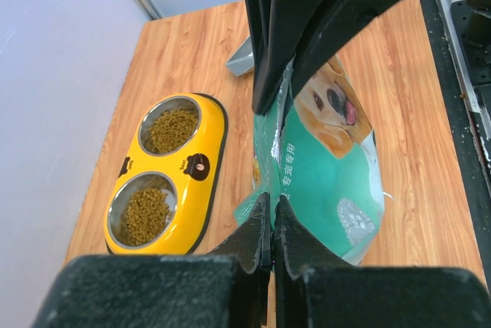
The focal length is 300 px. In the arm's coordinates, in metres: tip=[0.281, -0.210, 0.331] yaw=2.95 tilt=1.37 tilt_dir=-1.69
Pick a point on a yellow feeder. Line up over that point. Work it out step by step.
Yellow feeder: at (181, 171)
Spot straight below the gripper: (341, 275)
Gap right in the image ≈ -0.256 m
Gap up in the image ≈ 0.172 m
Image right, in the arm's axes = (cos(yaw), sin(yaw)) = (cos(2.95), sin(2.95)) = (-0.982, 0.190)
Image up, in the arm's axes = (-sin(yaw), cos(yaw)) = (-0.190, -0.982)
Move = gap right * image right + gap up * image up = -0.256 * (-0.982, 0.190) + 0.172 * (-0.190, -0.982) = (0.219, -0.218) m
New position = tip + move = (0.281, -0.210) + (0.219, -0.218) = (0.500, -0.428) m
Distance to move = sqrt(0.219^2 + (-0.218)^2) = 0.309 m
Lined up to begin with (within 0.02 m)? 0.309 >= 0.02, so no
